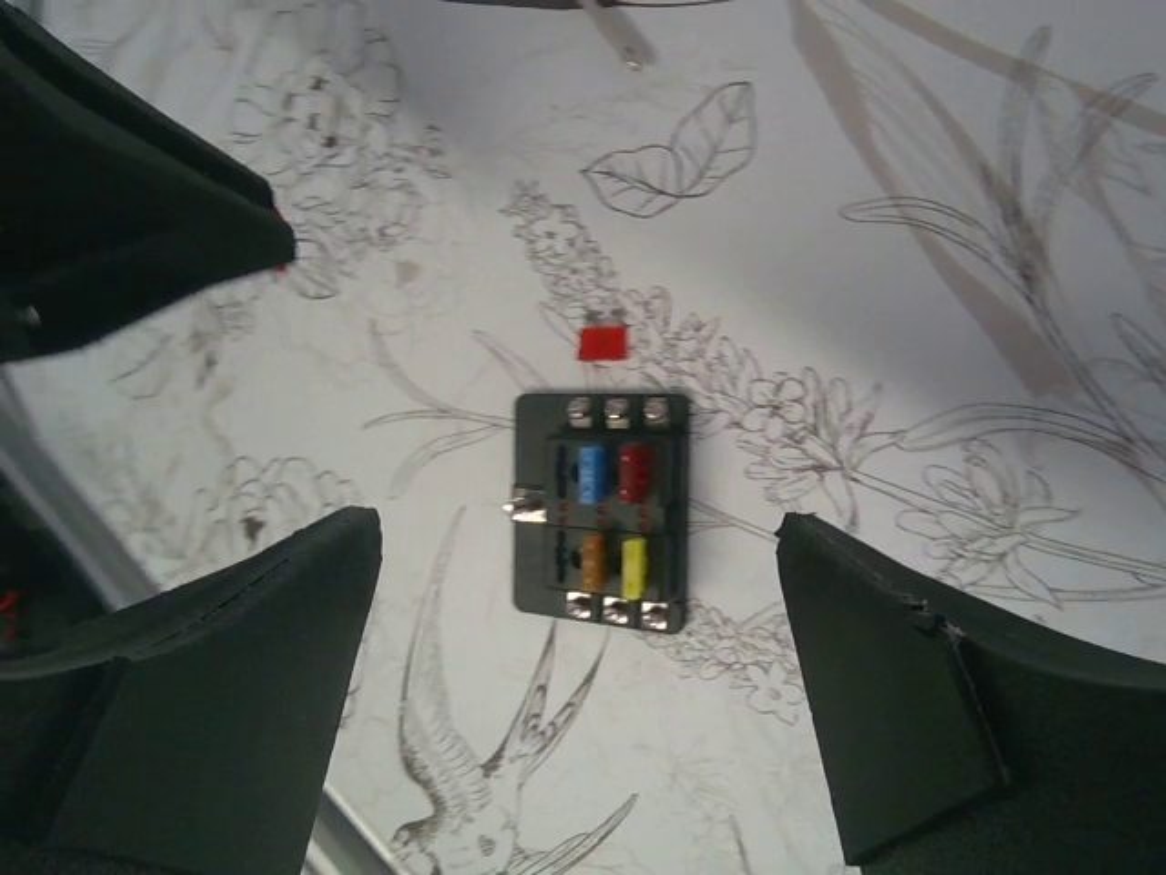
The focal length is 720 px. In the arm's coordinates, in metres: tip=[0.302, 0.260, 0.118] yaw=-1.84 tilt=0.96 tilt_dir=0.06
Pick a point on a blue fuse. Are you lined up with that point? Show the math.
Blue fuse: pixel (593, 456)
Spot straight below the gripper: (709, 495)
Error right in the image ≈ -0.032 m
Error up in the image ≈ 0.014 m
Image right, in the arm's axes = (cos(yaw), sin(yaw)) = (cos(-1.84), sin(-1.84)) = (-0.266, -0.964)
Image up, in the arm's axes = (-sin(yaw), cos(yaw)) = (0.964, -0.266)
Move = error right × image right + error up × image up = -0.032 × (-0.266, -0.964) + 0.014 × (0.964, -0.266) = (0.022, 0.027) m
New position = tip + move = (0.302, 0.260) + (0.022, 0.027) = (0.324, 0.287) m
Length of the move = √(0.022² + 0.027²) = 0.035 m
Lined up (within 0.02 m)? 0.035 ≥ 0.02, so no
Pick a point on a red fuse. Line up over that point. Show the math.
Red fuse: pixel (633, 454)
Spot straight below the gripper: (709, 495)
Error right in the image ≈ -0.018 m
Error up in the image ≈ 0.015 m
Image right, in the arm's axes = (cos(yaw), sin(yaw)) = (cos(-1.84), sin(-1.84)) = (-0.266, -0.964)
Image up, in the arm's axes = (-sin(yaw), cos(yaw)) = (0.964, -0.266)
Move = error right × image right + error up × image up = -0.018 × (-0.266, -0.964) + 0.015 × (0.964, -0.266) = (0.019, 0.013) m
New position = tip + move = (0.302, 0.260) + (0.019, 0.013) = (0.321, 0.273) m
Length of the move = √(0.019² + 0.013²) = 0.023 m
Lined up before moving (within 0.02 m)? 0.023 ≥ 0.02, so no
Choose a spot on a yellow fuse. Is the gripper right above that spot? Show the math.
Yellow fuse: pixel (633, 564)
Spot straight below the gripper: (709, 495)
Error right in the image ≈ -0.018 m
Error up in the image ≈ -0.021 m
Image right, in the arm's axes = (cos(yaw), sin(yaw)) = (cos(-1.84), sin(-1.84)) = (-0.266, -0.964)
Image up, in the arm's axes = (-sin(yaw), cos(yaw)) = (0.964, -0.266)
Move = error right × image right + error up × image up = -0.018 × (-0.266, -0.964) + (-0.021) × (0.964, -0.266) = (-0.015, 0.023) m
New position = tip + move = (0.302, 0.260) + (-0.015, 0.023) = (0.287, 0.283) m
Length of the move = √((-0.015)² + 0.023²) = 0.027 m
Lined up (within 0.02 m)? 0.027 ≥ 0.02, so no
